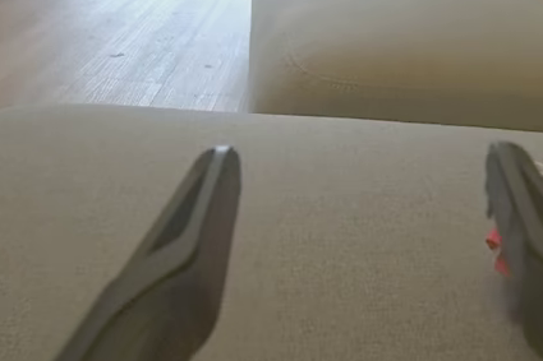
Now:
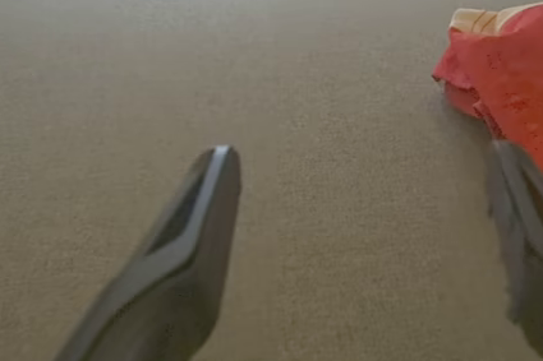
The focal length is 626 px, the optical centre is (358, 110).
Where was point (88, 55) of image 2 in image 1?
[139, 197]
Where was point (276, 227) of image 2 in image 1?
out of view
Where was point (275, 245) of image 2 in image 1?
out of view
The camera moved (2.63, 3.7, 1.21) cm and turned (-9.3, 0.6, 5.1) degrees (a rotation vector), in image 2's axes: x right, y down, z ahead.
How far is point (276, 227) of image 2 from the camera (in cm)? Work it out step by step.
Match in image 1: out of view, so can't triangulate
Depth by eye ≈ 26.7 cm
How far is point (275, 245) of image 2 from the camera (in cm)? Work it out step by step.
Match in image 1: out of view, so can't triangulate
Depth by eye ≈ 26.0 cm
